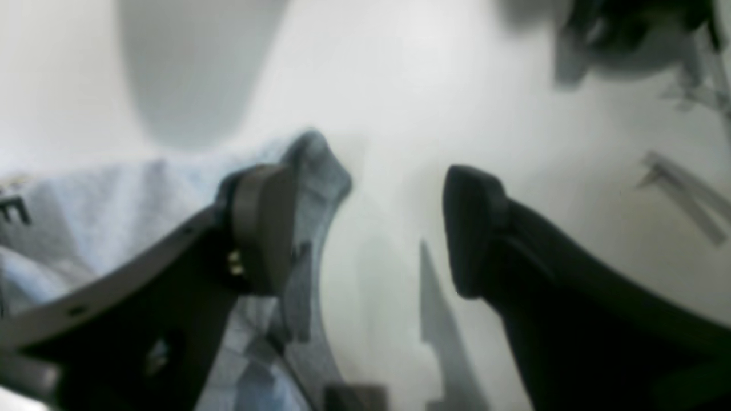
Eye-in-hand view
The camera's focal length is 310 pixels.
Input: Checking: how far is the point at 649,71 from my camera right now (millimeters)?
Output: Approx. 153 millimeters.
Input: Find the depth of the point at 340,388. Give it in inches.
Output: Approx. 6.5 inches.
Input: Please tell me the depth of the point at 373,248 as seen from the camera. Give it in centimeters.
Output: Approx. 16.8 centimeters.
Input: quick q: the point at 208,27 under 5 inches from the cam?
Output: No.
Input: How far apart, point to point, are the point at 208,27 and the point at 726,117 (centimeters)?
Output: Approx. 27.2 centimeters.
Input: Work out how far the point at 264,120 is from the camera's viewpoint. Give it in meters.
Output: Approx. 0.173 meters.
